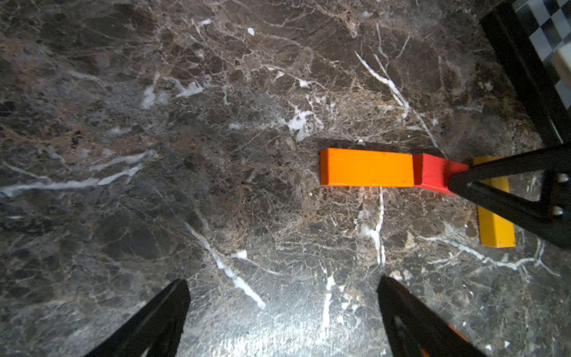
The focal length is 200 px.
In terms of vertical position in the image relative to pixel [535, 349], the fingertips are further up.
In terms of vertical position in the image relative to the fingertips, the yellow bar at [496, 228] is further up.
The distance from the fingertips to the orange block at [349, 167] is 10.9 centimetres.
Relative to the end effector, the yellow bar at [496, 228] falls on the right.
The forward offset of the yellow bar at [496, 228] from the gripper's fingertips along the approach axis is 10.0 centimetres.
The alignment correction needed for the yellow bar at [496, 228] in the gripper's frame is 22.7 centimetres to the right and 5.5 centimetres down.
